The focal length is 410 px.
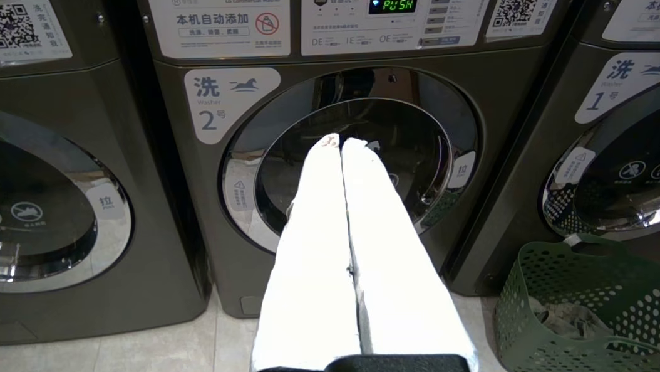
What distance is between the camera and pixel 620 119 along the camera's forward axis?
82.9 centimetres

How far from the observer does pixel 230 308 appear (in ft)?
3.888

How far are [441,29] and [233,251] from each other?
65.7 cm

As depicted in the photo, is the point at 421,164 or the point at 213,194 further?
the point at 421,164

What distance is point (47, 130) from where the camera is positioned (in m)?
0.643

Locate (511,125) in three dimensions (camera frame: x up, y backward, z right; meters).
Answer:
(0.124, -0.854, 0.367)

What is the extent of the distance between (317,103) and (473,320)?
3.037 ft

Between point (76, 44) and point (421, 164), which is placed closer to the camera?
point (76, 44)

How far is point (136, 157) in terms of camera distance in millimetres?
737

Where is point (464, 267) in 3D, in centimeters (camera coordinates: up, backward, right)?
(-23.9, -123.9, 39.3)

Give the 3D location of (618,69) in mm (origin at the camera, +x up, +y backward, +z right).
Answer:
(203, -740, 501)

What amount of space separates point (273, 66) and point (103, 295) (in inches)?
30.43

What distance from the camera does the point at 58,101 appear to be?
0.610 metres

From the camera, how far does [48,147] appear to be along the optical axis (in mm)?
667

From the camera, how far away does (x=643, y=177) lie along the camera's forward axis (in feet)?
3.221

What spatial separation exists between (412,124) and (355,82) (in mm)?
166

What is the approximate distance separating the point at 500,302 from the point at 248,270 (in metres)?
0.730

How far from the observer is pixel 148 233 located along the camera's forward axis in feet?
2.906

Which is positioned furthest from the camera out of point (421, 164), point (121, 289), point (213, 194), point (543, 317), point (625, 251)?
point (543, 317)

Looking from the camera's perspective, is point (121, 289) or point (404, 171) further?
point (121, 289)

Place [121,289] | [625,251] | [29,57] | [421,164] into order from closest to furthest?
[29,57] < [421,164] < [121,289] < [625,251]

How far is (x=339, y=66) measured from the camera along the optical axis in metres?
0.647

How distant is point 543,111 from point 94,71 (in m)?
0.812
